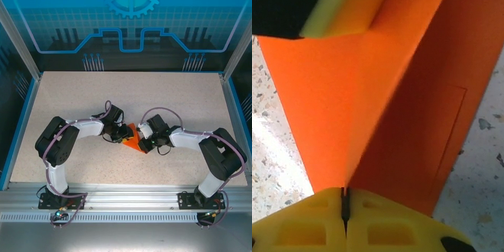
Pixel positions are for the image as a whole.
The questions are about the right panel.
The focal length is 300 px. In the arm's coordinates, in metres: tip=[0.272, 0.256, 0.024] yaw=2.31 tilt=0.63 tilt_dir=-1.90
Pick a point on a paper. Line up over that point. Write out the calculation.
Paper: at (341, 99)
Where the gripper would land: (361, 192)
Offset right in the picture ≈ -0.007 m
Offset up in the picture ≈ 0.034 m
Picture right, in the arm's axes = (cos(yaw), sin(yaw)) = (cos(2.31), sin(2.31)) = (-0.674, 0.739)
Picture up, in the arm's axes = (-sin(yaw), cos(yaw)) = (-0.739, -0.674)
Move = offset right · picture right + offset up · picture up = -0.007 · (-0.674, 0.739) + 0.034 · (-0.739, -0.674) = (-0.020, -0.028) m
New position = tip + move = (0.272, 0.256) + (-0.020, -0.028) = (0.252, 0.228) m
Length of the move = √((-0.020)² + (-0.028)²) = 0.034 m
Lined up already (within 0.02 m)? 0.034 ≥ 0.02, so no
